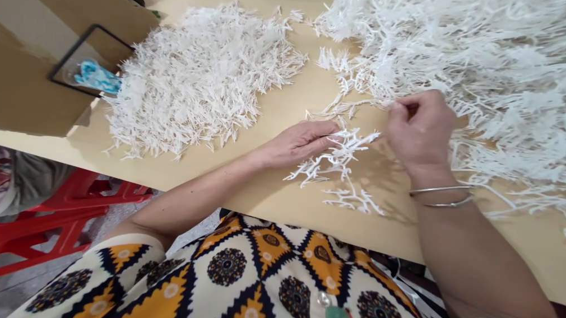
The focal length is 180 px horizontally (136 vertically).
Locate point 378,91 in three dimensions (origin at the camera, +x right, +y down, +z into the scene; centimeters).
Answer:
(15.8, -15.1, 30.2)

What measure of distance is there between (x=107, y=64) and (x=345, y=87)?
1.518 feet

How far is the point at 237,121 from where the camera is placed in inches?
11.93

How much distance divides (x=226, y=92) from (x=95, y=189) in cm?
143.1

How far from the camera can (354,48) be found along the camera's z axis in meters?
0.31

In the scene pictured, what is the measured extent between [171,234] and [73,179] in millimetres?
785

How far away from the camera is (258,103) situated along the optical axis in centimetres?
30.9

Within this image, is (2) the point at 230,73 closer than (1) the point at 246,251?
No

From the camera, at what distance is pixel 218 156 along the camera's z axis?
307 millimetres

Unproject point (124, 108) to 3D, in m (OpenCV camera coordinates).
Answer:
(-0.315, -0.131, 0.300)

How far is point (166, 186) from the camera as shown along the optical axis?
305 mm

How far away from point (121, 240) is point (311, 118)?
34.5 cm

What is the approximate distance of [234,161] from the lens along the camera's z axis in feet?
0.87

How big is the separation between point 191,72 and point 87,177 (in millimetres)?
871

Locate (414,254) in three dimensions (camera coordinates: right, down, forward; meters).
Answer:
(0.187, 0.180, 0.303)

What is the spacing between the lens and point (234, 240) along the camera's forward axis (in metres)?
0.22

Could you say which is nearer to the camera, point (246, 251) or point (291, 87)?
point (246, 251)

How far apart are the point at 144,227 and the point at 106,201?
0.85 metres

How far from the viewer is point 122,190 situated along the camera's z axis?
35.46 inches

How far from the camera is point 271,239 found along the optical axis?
0.813 feet
